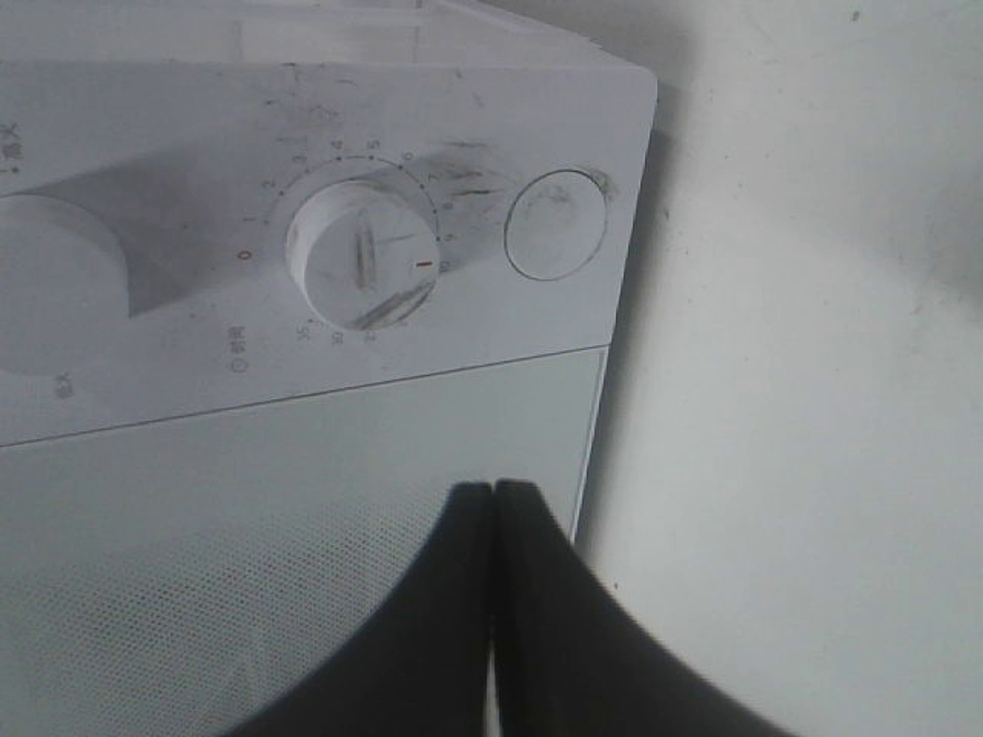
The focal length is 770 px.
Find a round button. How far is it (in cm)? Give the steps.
Position in the image: (555, 224)
Edges: (555, 171), (555, 280)
Apparent size = 280 − 171 = 109 px
Actual size ≈ 3.5 cm
Distance = focal length × actual size ÷ apparent size = 770 × 3.5 ÷ 109 = 24.7 cm
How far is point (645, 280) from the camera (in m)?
0.272
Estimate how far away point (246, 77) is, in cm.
17.7
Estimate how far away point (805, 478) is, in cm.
21.7
